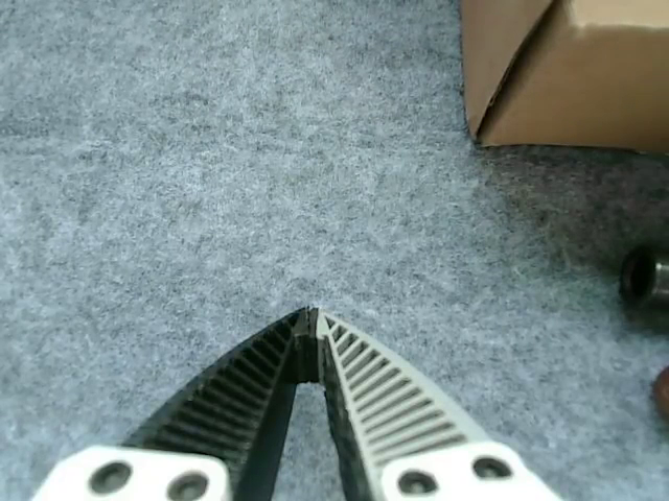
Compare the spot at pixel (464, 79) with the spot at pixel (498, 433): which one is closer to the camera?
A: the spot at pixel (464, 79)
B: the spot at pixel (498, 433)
B
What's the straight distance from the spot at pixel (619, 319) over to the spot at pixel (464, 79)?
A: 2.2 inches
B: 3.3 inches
B
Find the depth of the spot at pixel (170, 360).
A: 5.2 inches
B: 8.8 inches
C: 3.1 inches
A
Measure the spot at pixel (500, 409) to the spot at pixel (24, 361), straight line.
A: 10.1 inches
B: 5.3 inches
B
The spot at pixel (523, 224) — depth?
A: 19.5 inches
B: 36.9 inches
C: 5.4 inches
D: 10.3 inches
C
